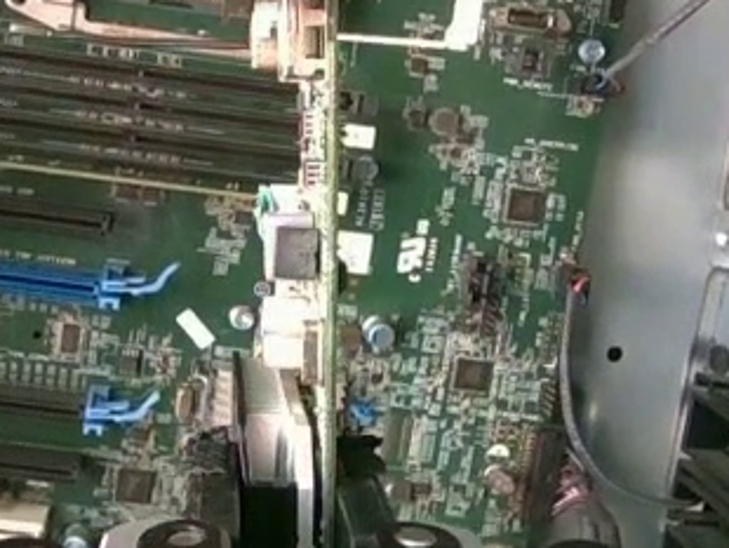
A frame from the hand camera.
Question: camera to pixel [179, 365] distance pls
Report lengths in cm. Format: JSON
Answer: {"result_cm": 30.3}

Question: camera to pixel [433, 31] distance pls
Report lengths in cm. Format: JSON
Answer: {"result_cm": 29.6}

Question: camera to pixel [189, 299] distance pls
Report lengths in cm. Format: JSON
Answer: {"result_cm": 29.9}

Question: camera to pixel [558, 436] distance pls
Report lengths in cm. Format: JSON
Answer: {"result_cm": 32.6}

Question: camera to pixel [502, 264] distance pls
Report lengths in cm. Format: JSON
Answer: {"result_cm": 31.6}

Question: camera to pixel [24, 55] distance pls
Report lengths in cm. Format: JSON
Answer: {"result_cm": 27.3}

